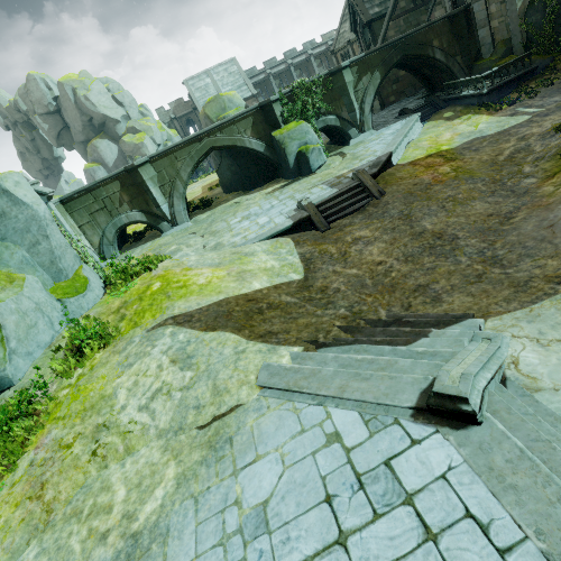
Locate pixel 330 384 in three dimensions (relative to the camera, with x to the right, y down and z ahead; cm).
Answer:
(93, 188, 678)

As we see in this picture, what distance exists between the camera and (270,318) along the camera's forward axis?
33.0 feet

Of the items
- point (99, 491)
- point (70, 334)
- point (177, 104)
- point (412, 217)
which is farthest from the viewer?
point (177, 104)

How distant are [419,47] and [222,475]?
2735 cm

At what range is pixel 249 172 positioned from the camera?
80.7 ft

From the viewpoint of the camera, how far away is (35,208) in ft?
42.0

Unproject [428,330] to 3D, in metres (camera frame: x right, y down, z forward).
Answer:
(3.16, 1.04, 7.68)

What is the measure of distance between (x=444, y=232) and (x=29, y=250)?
14.4 m

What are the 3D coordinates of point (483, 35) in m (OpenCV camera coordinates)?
(14.07, -17.04, 23.17)

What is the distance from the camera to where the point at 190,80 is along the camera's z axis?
51.7 meters

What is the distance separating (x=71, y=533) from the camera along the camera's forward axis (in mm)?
6664

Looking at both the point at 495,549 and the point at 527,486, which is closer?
the point at 495,549

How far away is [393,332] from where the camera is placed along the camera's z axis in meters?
8.09

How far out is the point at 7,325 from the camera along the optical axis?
35.5 feet

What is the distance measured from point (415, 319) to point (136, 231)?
79.8 feet

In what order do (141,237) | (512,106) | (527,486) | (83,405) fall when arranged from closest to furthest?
1. (527,486)
2. (83,405)
3. (512,106)
4. (141,237)

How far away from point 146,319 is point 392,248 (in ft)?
26.7

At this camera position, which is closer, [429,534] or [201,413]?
[429,534]

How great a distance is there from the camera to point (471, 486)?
4495mm

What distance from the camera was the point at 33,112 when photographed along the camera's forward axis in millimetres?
50232

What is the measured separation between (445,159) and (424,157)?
152cm

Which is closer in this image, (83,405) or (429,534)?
(429,534)

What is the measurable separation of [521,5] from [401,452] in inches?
1139
